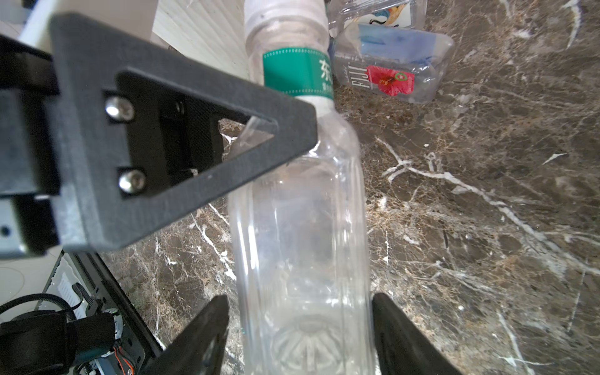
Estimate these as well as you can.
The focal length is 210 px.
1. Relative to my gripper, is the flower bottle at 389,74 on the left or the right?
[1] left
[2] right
2
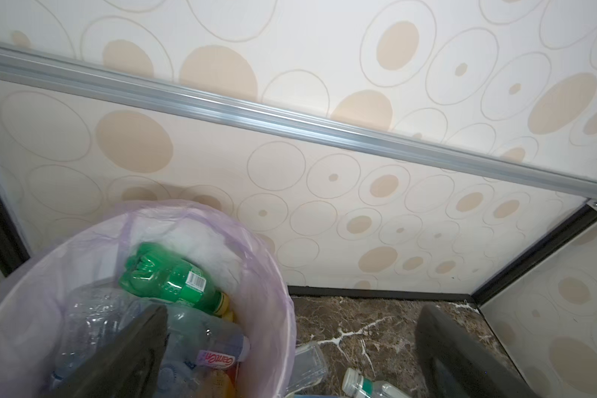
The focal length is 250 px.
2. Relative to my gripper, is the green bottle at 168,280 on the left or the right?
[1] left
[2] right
1
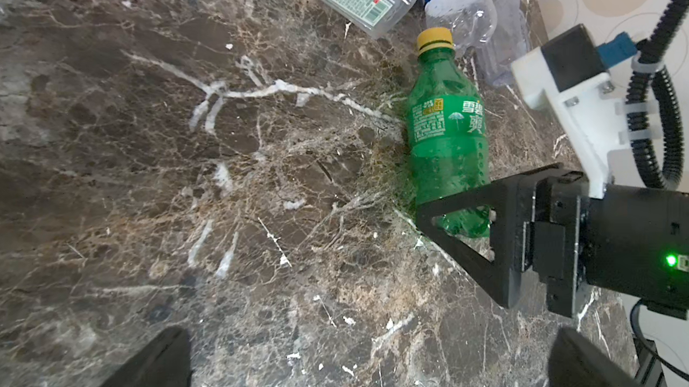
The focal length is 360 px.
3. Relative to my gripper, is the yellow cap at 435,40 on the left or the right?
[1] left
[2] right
2
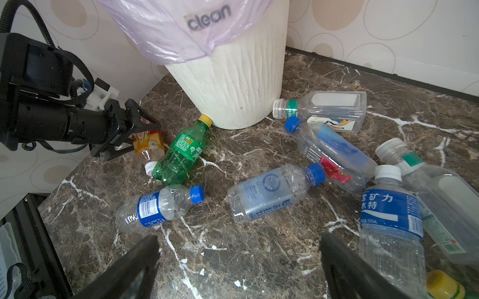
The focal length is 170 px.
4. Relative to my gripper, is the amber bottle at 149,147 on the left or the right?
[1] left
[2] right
1
